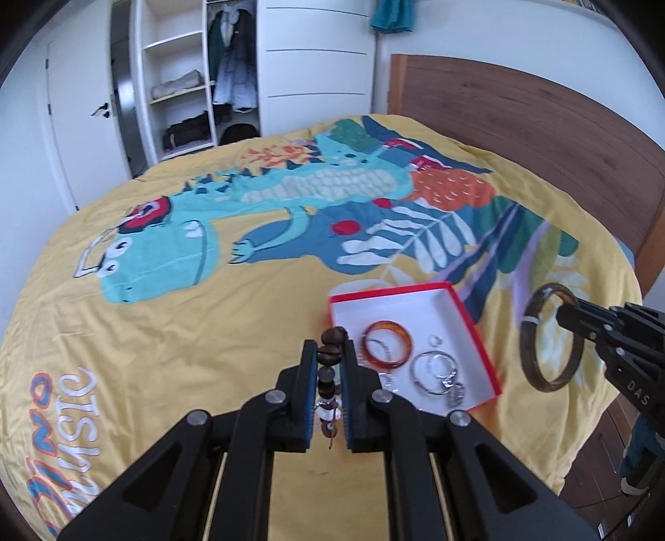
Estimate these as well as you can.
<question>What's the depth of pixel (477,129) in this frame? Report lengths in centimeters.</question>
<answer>80.8</answer>
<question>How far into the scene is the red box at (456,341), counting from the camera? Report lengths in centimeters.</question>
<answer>35.5</answer>
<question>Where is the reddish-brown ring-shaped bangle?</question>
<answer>In the shallow box on the bed</answer>
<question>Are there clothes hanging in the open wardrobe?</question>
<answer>Yes, some clothes are hanging in the open wardrobe.</answer>
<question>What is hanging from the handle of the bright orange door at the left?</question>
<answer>The door at the left is white, not orange, and nothing is hanging from its handle.</answer>
